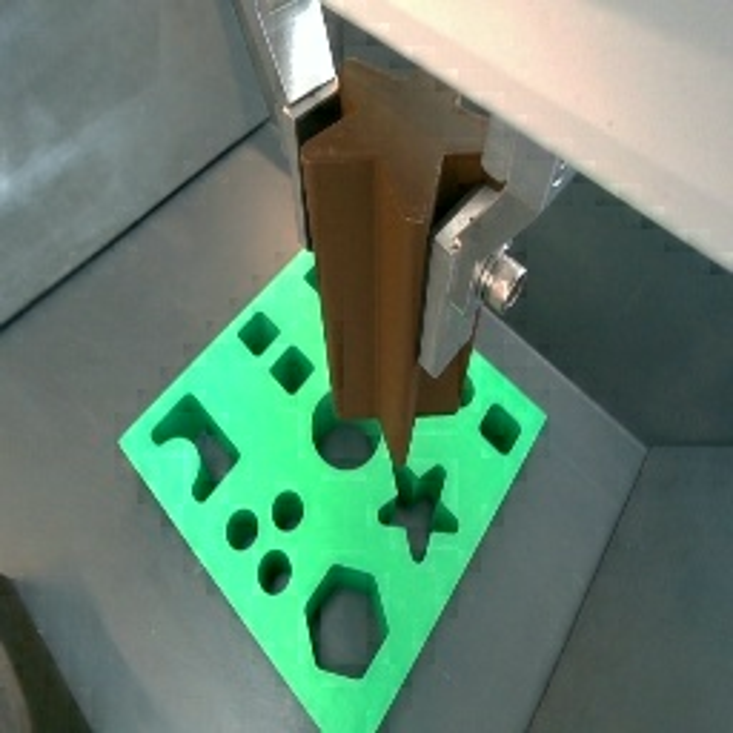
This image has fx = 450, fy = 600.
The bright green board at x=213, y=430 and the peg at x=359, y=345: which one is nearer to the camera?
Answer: peg
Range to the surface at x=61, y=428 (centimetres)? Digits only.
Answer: 38.1
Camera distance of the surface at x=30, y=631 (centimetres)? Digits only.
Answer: 30.5
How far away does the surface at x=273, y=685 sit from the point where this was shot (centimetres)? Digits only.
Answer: 30.9
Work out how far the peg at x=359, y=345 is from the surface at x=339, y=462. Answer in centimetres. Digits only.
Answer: 23.0
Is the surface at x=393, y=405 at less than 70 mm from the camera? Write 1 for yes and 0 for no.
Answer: 0
